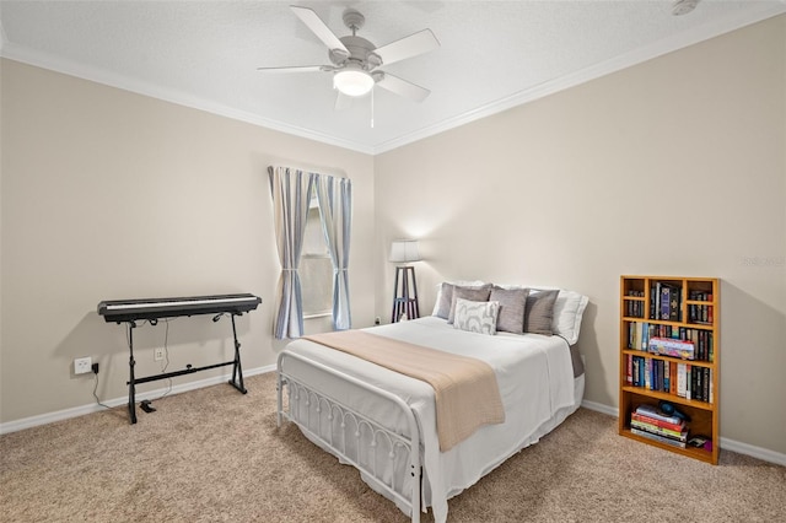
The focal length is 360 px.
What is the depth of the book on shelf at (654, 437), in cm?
243.0
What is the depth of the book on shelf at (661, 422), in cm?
243.8
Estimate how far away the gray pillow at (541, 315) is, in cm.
293.8
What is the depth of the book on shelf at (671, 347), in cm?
242.4
